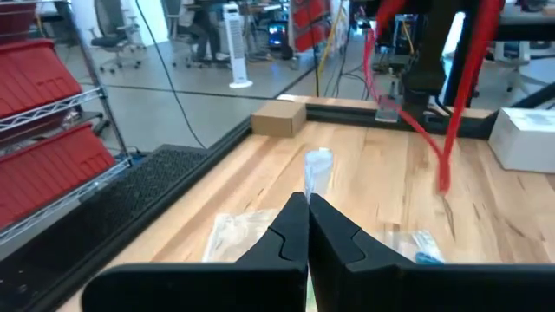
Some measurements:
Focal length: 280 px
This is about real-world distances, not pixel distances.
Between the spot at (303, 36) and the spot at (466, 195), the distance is 363.6 cm.
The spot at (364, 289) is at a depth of 5.0 cm.
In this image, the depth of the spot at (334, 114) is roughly 73.1 cm.
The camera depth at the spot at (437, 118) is 65.6 cm.
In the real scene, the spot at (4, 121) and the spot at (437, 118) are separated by 124.5 cm, point to point.
